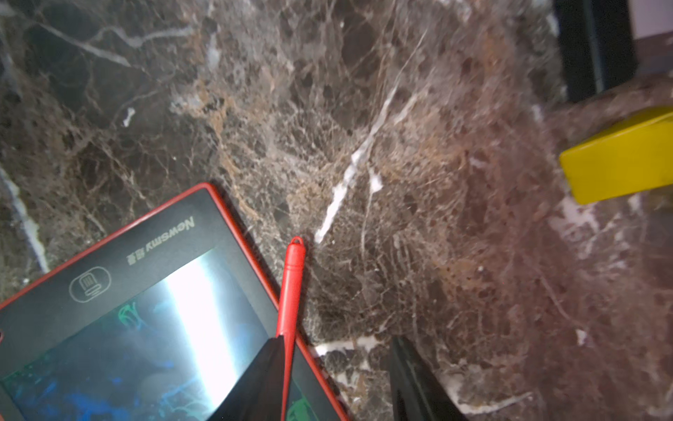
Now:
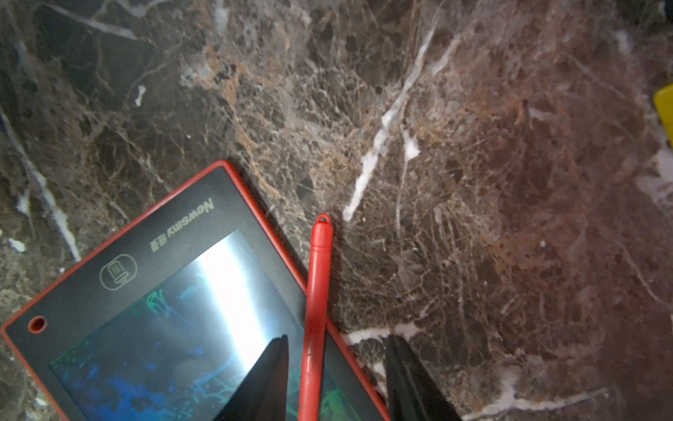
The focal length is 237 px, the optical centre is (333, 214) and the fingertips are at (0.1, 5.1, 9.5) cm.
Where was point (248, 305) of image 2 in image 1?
[220, 319]
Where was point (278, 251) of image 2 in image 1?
[254, 268]
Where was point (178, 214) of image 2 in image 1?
[159, 230]
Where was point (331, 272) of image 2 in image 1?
[302, 288]
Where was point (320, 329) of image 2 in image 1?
[290, 341]
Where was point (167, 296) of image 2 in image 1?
[139, 309]
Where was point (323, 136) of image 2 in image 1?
[300, 167]
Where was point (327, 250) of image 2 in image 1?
[299, 269]
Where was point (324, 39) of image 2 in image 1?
[305, 85]
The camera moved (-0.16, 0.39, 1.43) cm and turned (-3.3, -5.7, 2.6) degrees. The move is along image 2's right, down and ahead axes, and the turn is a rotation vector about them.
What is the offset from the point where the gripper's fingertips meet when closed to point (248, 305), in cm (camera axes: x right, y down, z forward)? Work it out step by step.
Match in image 1: (220, 319)
Lens distortion: small
Corrected for the turn = (220, 319) rotated by (3.3, 5.7, -2.6) degrees = (254, 303)
Shift in x = 254 − 248 = 6 px, too small to triangulate
Depth ≈ 11.2 cm
Right of the camera ≈ -4.0 cm
Down from the camera ≈ 4.0 cm
From the fingertips = (right, down, depth) − fingertips = (-4.0, 4.0, 11.2) − (0.1, 5.1, 9.5) = (-4.1, -1.1, 1.7) cm
If I closed now, would that point be between the fingertips? no
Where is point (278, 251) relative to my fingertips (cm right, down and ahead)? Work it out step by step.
Match in image 1: (254, 268)
Lens distortion: small
Corrected for the turn = (254, 268) rotated by (3.3, 5.7, -2.6) degrees = (282, 255)
Shift in x = 282 − 278 = 4 px, too small to triangulate
Depth ≈ 11.0 cm
Right of the camera = (x − centre x) × depth ÷ focal length = (278 − 333) × 11.0 ÷ 237 = -2.6 cm
Down from the camera = (y − centre y) × depth ÷ focal length = (251 − 214) × 11.0 ÷ 237 = 1.7 cm
From the fingertips = (right, down, depth) − fingertips = (-2.6, 1.7, 11.0) − (0.1, 5.1, 9.5) = (-2.7, -3.4, 1.5) cm
If I closed now, would that point be between the fingertips? no
